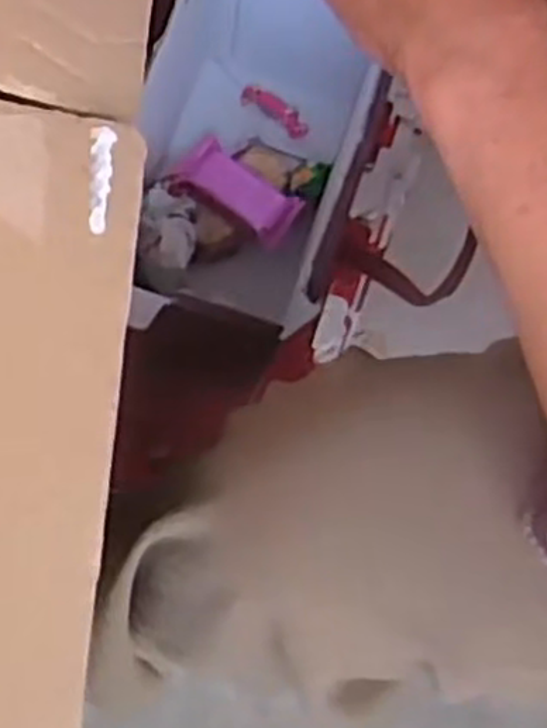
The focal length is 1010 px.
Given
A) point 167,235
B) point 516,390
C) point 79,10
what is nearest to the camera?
point 516,390

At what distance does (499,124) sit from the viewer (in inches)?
13.12

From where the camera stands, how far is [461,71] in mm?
341

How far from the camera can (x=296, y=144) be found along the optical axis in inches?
29.03

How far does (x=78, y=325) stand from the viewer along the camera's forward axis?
35.1cm

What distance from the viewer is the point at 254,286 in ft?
2.33

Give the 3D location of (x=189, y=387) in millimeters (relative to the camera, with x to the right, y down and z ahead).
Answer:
(-59, 16, 704)

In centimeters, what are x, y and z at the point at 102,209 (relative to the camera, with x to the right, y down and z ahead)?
(-6.3, -5.7, 36.4)

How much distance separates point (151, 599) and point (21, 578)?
0.345 feet

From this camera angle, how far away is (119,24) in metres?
0.41

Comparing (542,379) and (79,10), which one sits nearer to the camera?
(542,379)

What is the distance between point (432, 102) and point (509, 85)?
30 mm

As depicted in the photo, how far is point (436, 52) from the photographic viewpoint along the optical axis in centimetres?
35.0

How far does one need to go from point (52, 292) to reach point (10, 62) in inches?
3.85

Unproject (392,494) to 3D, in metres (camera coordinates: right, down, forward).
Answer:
(0.036, 0.039, 0.317)

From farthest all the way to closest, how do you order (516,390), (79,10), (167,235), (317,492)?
(167,235), (79,10), (516,390), (317,492)

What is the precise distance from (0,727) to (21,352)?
11.7 cm

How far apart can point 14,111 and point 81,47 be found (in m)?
0.05

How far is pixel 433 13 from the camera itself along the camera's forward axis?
0.35 meters

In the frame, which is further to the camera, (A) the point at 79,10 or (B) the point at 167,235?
(B) the point at 167,235

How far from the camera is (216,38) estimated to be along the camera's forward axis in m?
0.75

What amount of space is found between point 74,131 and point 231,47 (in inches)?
16.11

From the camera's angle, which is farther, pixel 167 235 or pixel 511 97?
pixel 167 235
